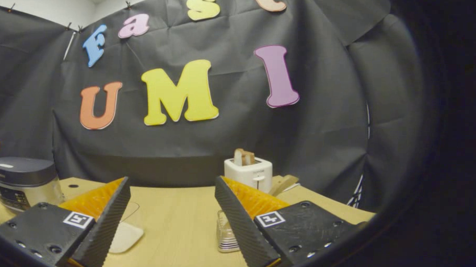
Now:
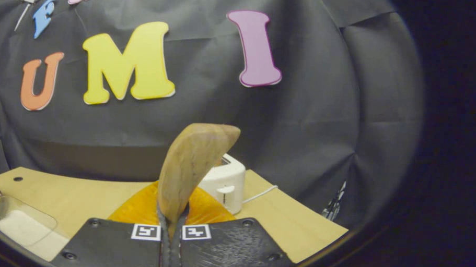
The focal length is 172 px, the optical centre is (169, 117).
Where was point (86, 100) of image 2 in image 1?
[147, 122]
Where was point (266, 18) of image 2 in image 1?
[284, 50]
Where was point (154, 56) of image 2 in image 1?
[201, 87]
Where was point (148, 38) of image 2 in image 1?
[196, 74]
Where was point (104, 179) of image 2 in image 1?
[158, 186]
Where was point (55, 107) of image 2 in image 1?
[116, 127]
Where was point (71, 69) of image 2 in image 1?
[130, 96]
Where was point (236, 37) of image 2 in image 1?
[262, 69]
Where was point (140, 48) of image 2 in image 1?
[190, 81]
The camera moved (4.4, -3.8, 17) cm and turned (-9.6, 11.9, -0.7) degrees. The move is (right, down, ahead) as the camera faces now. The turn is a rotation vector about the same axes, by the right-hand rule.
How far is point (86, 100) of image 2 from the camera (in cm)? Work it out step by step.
In image 1: (147, 122)
Lens distortion: too large to triangulate
Depth by eye ≈ 60.1 cm
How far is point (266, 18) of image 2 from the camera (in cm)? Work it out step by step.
In image 1: (284, 50)
Lens distortion: too large to triangulate
Depth by eye ≈ 44.9 cm
